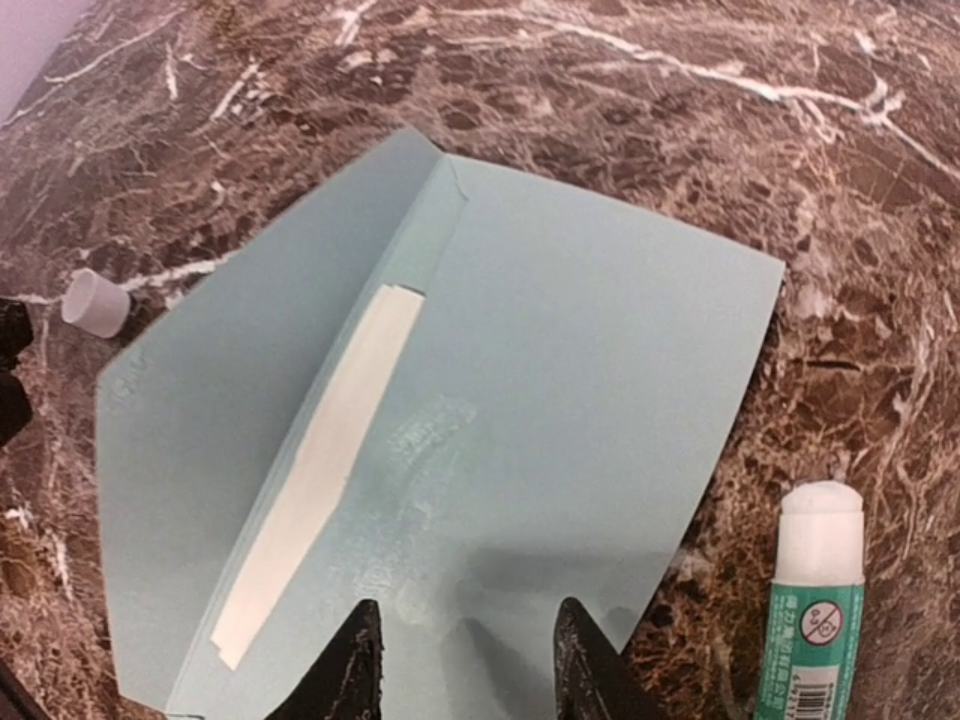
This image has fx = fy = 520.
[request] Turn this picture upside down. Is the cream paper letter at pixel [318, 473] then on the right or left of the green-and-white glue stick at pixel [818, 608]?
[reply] Right.
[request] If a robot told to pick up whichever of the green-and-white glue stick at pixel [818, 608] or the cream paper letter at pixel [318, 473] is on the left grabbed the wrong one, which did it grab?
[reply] The green-and-white glue stick.
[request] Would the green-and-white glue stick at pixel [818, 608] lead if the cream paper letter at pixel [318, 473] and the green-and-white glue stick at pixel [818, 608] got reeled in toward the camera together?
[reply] Yes.
